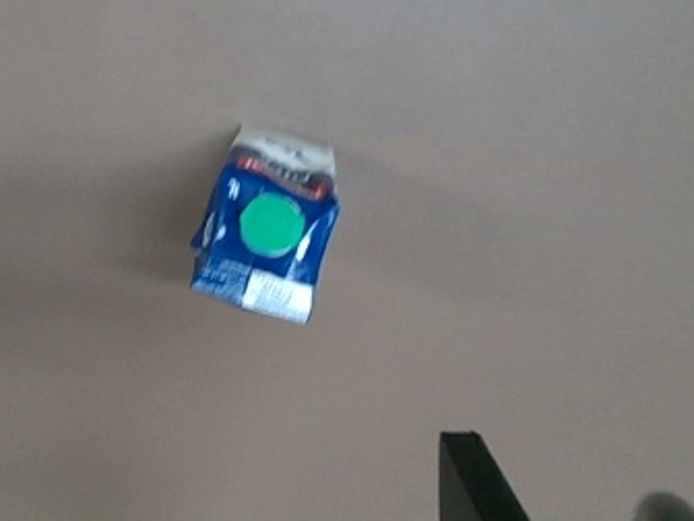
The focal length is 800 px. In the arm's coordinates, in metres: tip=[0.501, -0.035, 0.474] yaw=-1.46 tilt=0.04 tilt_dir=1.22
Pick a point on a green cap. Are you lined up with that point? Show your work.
Green cap: at (273, 224)
Going straight down, the gripper lands at: (251, 207)
Error right in the image ≈ 0.012 m
Error up in the image ≈ -0.008 m
Image right, in the arm's axes = (cos(yaw), sin(yaw)) = (cos(-1.46), sin(-1.46)) = (0.111, -0.994)
Image up, in the arm's axes = (-sin(yaw), cos(yaw)) = (0.994, 0.111)
Move = error right * image right + error up * image up = 0.012 * (0.111, -0.994) + (-0.008) * (0.994, 0.111) = (-0.007, -0.013) m
Goal = tip + move = (0.501, -0.035) + (-0.007, -0.013) = (0.494, -0.048) m
Distance to move = sqrt((-0.007)^2 + (-0.013)^2) = 0.015 m
Lined up (within 0.02 m)? 0.015 < 0.02, so yes
